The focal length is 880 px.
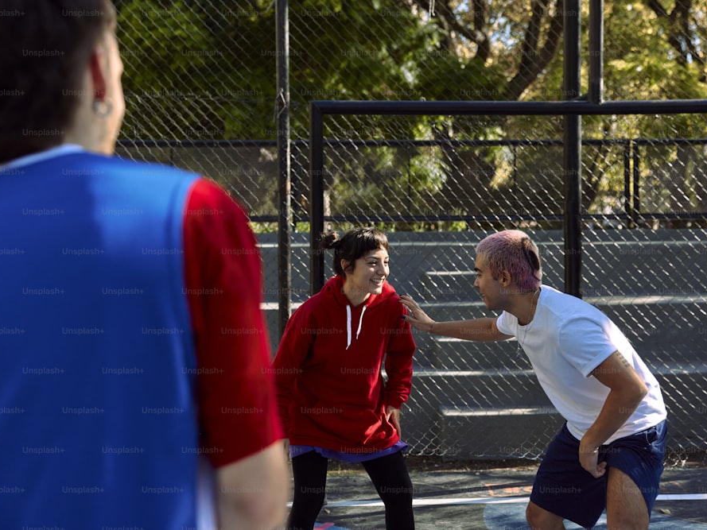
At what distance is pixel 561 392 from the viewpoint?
12.2ft

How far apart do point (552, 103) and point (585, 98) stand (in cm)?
39

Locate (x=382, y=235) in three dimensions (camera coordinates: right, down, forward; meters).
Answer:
(0.14, -0.14, 4.21)

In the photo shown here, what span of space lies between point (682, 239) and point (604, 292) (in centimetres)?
115

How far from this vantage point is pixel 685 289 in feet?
26.1

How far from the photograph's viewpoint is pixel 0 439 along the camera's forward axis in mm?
1024

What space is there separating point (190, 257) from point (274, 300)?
690 centimetres

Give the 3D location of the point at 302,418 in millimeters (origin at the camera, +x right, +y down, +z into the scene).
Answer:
(-239, 721, 4147)

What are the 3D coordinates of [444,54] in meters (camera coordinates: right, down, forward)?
(1.33, -3.10, 12.96)

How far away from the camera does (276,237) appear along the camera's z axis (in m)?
8.72

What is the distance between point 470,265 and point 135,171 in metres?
7.16

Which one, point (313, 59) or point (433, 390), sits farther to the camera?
point (313, 59)

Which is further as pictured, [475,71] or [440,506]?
[475,71]

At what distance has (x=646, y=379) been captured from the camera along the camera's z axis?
11.8ft

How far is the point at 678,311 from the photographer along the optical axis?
7529 millimetres

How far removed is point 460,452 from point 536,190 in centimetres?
289

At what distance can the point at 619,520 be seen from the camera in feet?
11.0

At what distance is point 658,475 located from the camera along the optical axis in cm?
349

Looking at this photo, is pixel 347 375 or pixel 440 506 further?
pixel 440 506

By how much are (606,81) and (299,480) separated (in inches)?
484

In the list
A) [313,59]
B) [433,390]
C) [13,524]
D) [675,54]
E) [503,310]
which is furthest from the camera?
[675,54]

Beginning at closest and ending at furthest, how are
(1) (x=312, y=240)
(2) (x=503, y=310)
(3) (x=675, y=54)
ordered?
(2) (x=503, y=310) < (1) (x=312, y=240) < (3) (x=675, y=54)

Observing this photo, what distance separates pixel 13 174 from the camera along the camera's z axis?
105 cm
